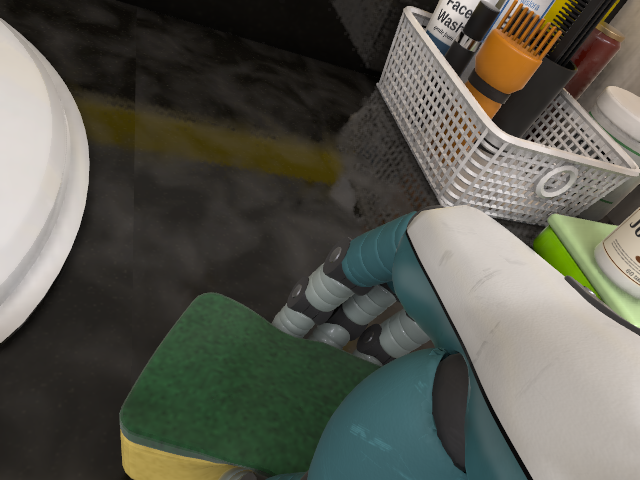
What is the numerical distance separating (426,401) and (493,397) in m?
0.01

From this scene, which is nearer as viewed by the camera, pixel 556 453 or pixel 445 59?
pixel 556 453

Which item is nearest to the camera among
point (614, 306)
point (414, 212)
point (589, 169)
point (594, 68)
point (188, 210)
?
point (414, 212)

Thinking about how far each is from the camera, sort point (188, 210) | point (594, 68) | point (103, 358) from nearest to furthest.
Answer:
point (103, 358), point (188, 210), point (594, 68)

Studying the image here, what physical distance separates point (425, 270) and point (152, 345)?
0.18 m

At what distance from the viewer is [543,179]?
450 millimetres

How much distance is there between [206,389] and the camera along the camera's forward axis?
16.9cm

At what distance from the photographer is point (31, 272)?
251 mm

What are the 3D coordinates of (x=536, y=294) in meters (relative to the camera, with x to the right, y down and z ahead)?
(0.041, 0.010, 0.097)

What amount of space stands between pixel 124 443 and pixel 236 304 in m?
0.06

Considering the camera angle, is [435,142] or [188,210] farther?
[435,142]

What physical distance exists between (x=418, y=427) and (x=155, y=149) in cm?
32.0

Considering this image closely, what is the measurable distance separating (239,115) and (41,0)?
0.20 meters

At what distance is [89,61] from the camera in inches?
16.01

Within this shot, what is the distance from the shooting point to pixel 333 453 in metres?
0.10

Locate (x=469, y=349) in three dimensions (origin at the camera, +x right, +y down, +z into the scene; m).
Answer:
(0.027, 0.020, 0.094)

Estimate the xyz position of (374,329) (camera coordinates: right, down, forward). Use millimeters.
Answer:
(22, 36, 209)

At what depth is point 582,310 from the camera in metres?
0.09

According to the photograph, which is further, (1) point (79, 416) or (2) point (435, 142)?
(2) point (435, 142)

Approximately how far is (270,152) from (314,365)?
0.867 ft

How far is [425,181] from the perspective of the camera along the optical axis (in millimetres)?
493

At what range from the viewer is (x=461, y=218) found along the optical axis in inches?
5.09

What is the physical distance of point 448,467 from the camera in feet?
0.30
